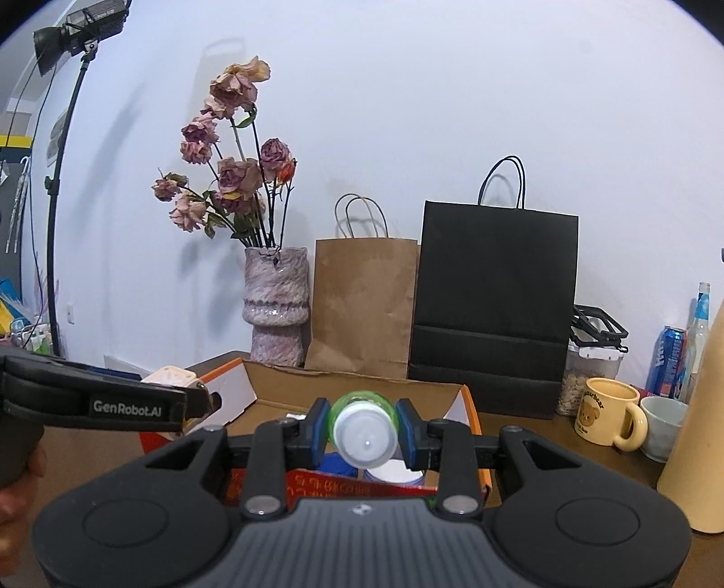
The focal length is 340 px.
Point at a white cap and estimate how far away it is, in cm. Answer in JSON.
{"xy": [363, 431], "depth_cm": 12.8}
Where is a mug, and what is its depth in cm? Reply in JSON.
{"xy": [609, 411], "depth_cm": 37.2}
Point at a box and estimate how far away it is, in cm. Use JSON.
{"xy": [283, 391], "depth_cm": 48.7}
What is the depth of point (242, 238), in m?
0.608
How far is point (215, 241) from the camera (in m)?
0.783
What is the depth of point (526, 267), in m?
0.467
